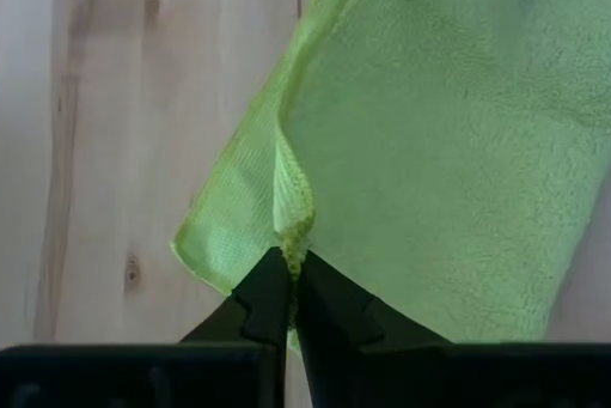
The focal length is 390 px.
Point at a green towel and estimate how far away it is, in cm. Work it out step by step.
Position in the image: (435, 126)
Opposite edges: (255, 99), (605, 172)
Size in pixels = sqrt((605 - 255)^2 + (172 - 99)^2) = 358 px
True size ≈ 16.0 cm
Distance from the camera = focal length * true size / size in pixels = 390 * 16.0 / 358 = 17.4 cm
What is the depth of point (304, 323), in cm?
8.8
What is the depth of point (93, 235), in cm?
19.0
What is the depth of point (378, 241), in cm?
17.0
